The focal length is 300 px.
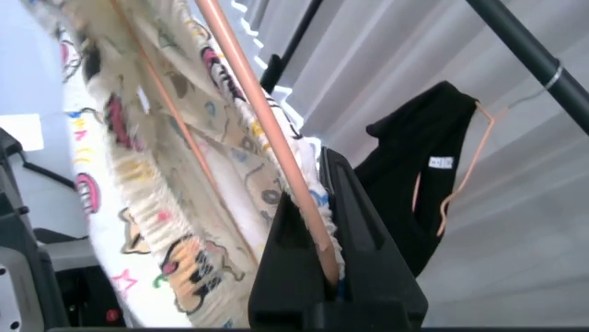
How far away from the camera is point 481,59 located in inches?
35.62

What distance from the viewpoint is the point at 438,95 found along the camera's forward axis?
578 millimetres

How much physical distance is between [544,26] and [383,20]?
0.54m

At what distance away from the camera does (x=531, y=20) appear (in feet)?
2.54

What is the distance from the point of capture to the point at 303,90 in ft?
5.34

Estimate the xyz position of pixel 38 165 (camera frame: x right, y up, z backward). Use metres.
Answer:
(-0.907, 0.006, -1.046)

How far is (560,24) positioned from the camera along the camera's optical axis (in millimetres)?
734

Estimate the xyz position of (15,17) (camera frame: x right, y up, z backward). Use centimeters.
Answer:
(-115.3, 62.3, -122.2)

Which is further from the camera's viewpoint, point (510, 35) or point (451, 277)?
point (451, 277)

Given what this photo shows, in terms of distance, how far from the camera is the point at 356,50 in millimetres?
1282

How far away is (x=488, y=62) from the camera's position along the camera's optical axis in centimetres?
89.1

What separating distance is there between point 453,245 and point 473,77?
1.986 feet

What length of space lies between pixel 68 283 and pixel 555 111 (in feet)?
4.60

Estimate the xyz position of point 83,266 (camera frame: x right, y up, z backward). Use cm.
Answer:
(-57.0, -26.8, -80.1)

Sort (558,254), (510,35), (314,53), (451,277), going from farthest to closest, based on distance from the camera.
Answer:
(314,53) → (451,277) → (558,254) → (510,35)

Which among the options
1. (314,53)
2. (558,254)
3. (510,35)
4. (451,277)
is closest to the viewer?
(510,35)

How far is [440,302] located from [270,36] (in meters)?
1.60

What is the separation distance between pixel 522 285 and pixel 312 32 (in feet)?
4.32

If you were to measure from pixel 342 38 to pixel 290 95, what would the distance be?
0.48 m

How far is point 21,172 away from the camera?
1.02 m

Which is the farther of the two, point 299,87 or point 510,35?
point 299,87

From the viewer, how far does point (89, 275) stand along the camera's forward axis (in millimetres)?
830

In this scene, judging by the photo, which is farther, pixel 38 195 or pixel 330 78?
pixel 330 78
